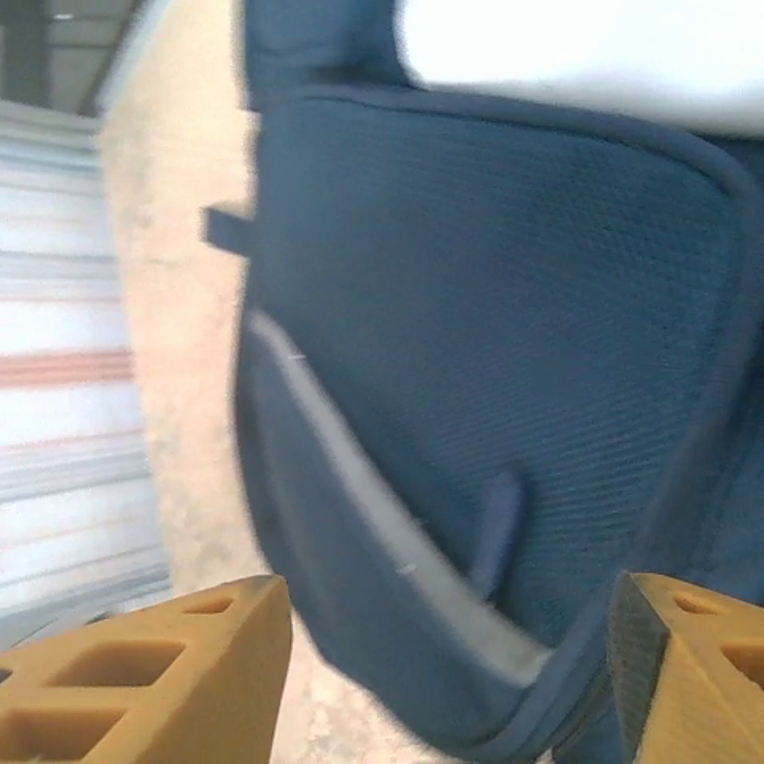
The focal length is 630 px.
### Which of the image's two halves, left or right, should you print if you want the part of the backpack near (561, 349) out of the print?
Left

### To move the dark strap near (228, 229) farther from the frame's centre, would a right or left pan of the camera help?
Right

